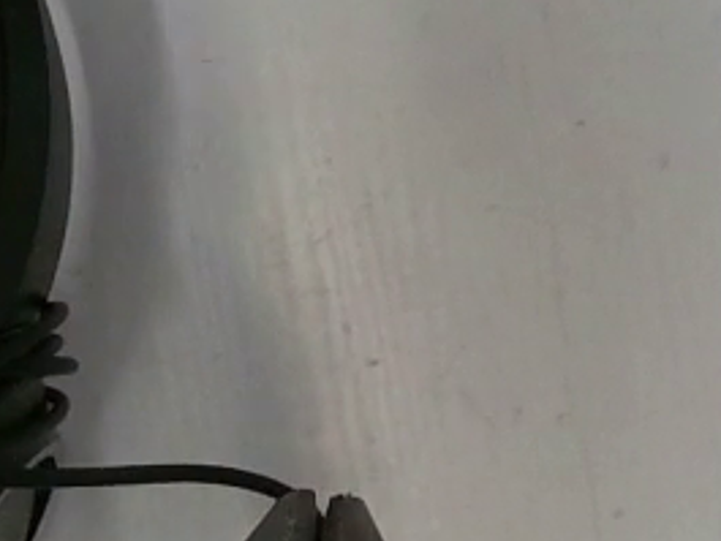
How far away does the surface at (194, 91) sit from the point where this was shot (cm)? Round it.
20
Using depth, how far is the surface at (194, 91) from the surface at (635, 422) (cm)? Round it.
11
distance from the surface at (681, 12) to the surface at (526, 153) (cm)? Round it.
4
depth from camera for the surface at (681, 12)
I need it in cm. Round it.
21
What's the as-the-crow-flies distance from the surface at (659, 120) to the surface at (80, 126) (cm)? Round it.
11
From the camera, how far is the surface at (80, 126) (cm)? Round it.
19
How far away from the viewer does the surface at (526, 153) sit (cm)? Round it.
21
